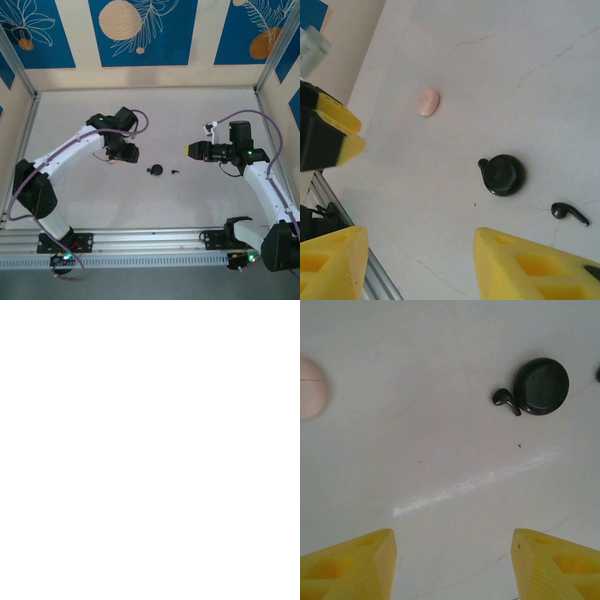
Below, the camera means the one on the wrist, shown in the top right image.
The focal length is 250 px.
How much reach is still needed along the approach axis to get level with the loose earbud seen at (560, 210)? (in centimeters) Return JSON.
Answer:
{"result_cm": 11.4}
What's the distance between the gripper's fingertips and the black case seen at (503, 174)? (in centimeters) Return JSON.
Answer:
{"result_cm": 20.5}
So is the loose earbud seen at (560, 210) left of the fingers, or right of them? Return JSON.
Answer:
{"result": "right"}
